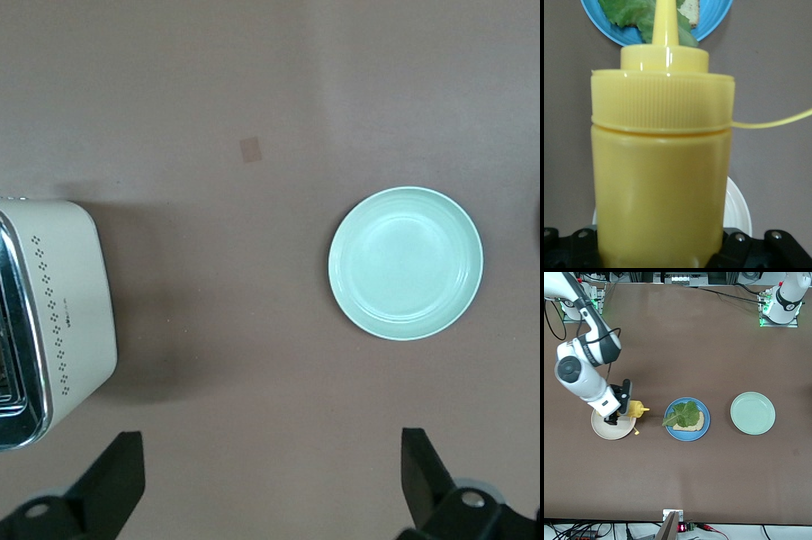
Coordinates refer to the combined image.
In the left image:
Operator: In a straight line, how far is the toaster seen at (53, 303) from the fingertips (cm)? Round it. Format: JSON
Robot: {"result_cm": 37}
